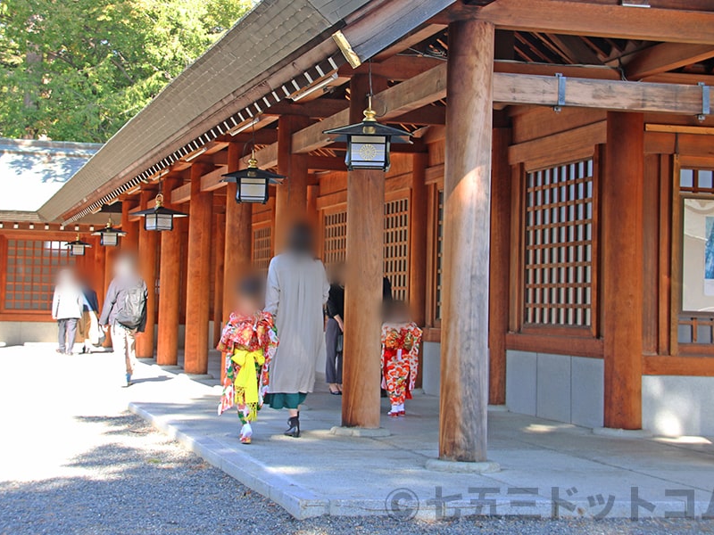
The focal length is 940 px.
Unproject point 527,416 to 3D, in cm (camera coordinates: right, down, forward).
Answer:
(200, 175, 1105)

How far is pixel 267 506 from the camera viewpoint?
251 inches

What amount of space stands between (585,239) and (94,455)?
5634 mm

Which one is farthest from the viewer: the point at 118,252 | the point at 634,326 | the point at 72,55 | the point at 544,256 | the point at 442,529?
the point at 72,55

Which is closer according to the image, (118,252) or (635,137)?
(635,137)

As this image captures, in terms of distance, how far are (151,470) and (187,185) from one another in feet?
30.5

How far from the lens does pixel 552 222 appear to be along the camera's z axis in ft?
36.3

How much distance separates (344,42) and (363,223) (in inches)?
94.2

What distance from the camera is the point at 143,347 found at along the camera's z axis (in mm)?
19589

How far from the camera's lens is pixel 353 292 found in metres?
8.94

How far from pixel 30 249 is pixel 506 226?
17747mm

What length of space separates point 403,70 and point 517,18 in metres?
2.47

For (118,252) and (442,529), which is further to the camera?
(118,252)

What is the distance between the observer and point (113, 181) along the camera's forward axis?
16.8 meters

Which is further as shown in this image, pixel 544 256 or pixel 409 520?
pixel 544 256

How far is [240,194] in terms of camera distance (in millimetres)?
11041

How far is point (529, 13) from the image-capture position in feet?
23.9

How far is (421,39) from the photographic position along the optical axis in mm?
8456

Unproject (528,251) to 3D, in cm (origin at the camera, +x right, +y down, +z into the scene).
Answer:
(210, -19, 1155)

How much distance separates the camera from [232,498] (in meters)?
6.72

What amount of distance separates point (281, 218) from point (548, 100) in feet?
15.8

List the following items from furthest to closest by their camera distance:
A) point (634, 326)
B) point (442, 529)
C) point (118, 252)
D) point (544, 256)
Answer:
point (118, 252)
point (544, 256)
point (634, 326)
point (442, 529)

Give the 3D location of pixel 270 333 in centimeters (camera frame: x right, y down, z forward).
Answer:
(-79, 61, 862)
